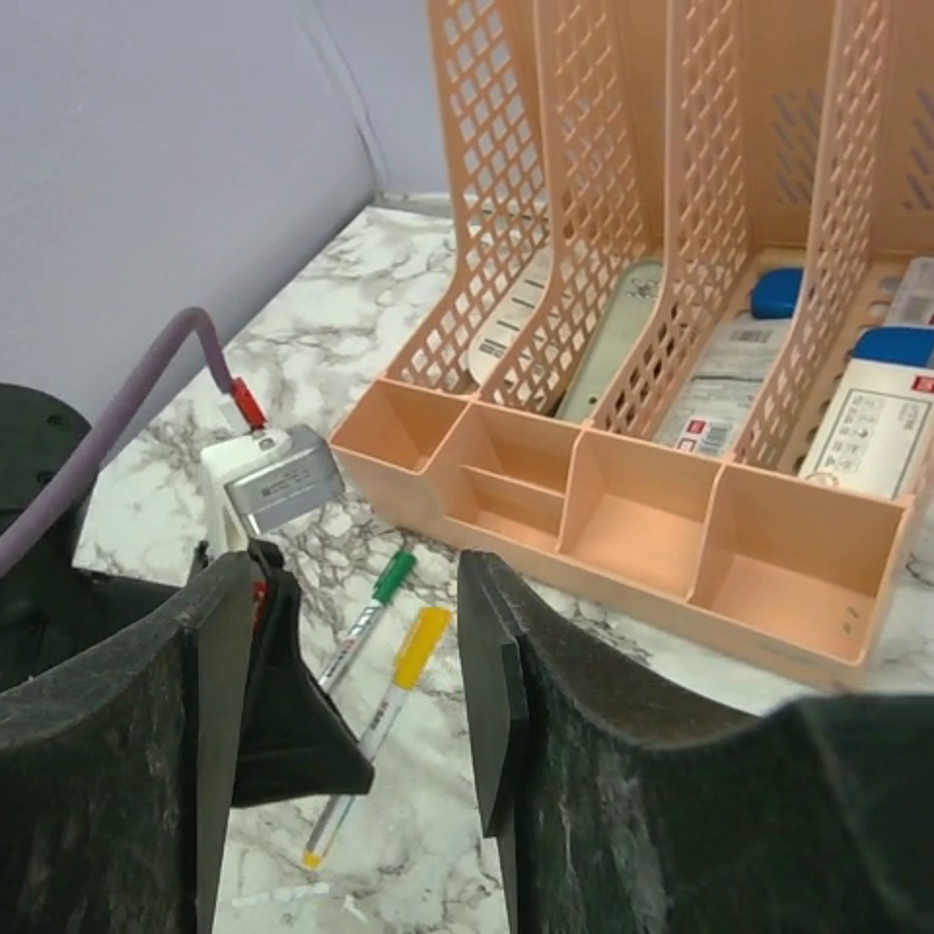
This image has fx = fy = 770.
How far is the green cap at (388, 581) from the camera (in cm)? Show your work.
Physical span ≈ 4.0 cm
Opposite edges: (376, 600), (409, 552)
Span in the image = √((409 − 376)² + (600 − 552)²) = 58 px
Distance = focal length × physical span ÷ span in the image = 770 × 4.0 ÷ 58 = 53.1 cm
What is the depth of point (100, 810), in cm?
6.6
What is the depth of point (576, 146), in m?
0.51
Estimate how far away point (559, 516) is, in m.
0.47
